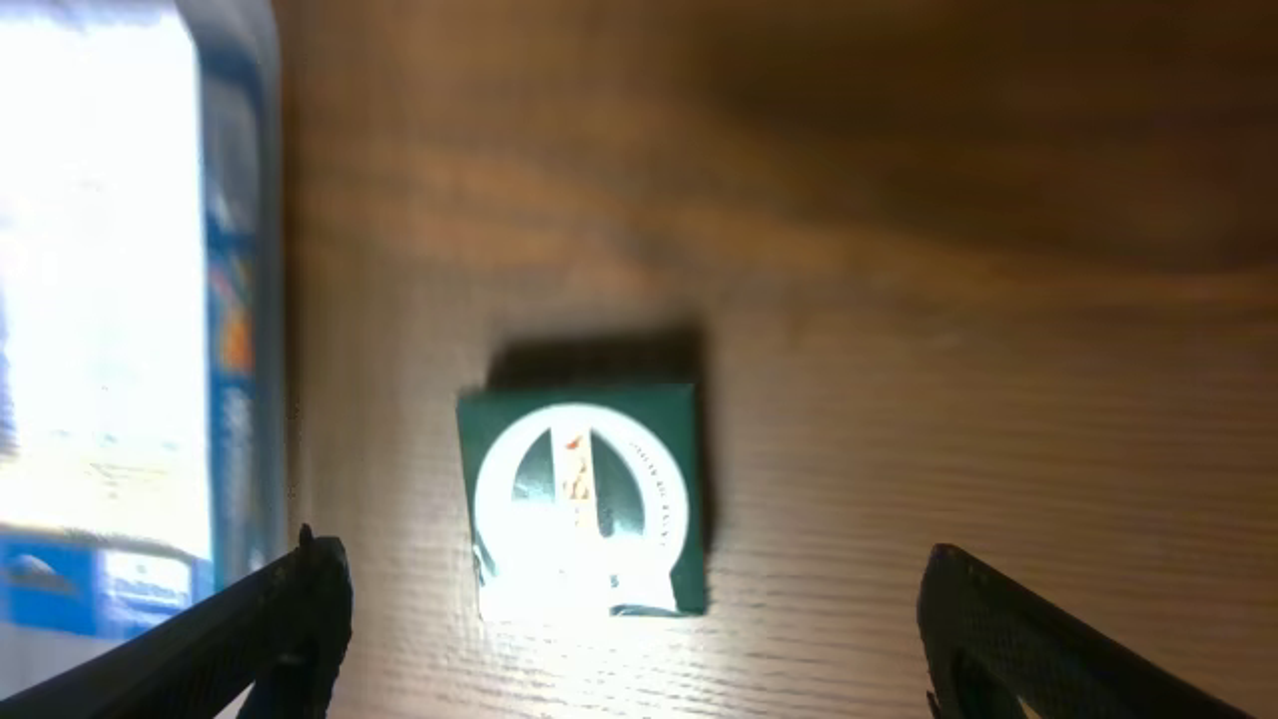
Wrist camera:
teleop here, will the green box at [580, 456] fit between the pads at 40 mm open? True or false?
false
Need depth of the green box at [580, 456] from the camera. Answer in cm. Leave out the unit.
17.0
